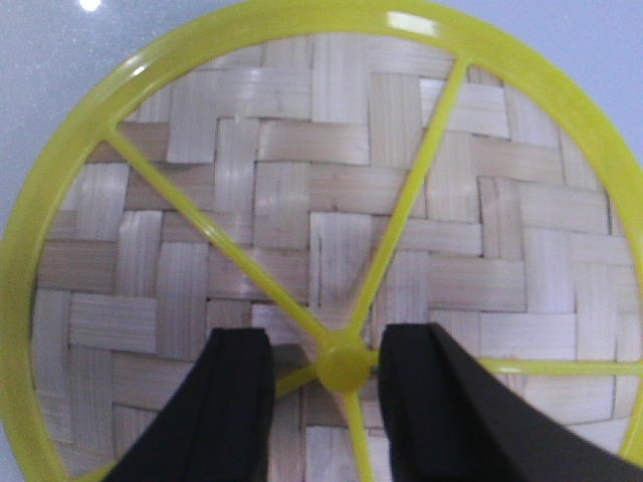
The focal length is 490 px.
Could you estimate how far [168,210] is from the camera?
146 mm

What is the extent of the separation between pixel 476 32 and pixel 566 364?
10.5 cm

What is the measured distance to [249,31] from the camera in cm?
15.4

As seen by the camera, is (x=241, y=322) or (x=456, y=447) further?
(x=241, y=322)

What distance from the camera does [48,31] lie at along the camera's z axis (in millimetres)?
174

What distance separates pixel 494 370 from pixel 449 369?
6.1cm

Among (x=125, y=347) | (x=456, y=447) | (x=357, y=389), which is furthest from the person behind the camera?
(x=125, y=347)

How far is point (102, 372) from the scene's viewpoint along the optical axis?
0.147 meters

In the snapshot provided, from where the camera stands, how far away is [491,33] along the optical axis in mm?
157

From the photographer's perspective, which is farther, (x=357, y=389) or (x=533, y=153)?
(x=533, y=153)

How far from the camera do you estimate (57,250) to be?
5.98 inches

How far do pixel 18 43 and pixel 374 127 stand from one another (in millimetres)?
129

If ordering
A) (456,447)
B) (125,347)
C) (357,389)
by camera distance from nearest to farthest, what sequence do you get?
(456,447) → (357,389) → (125,347)

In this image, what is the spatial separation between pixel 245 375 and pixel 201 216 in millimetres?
63

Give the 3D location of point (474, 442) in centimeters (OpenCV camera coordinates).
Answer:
(2.3, 3.2, 7.4)

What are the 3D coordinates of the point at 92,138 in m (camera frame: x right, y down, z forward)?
(-0.069, -0.028, 0.153)

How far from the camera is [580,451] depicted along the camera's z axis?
6.6cm

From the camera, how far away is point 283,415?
0.139 metres

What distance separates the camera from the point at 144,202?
148mm

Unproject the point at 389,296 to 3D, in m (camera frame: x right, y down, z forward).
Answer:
(0.020, 0.019, 0.138)

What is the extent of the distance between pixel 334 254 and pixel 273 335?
0.093 ft

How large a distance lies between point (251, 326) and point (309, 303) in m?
0.018
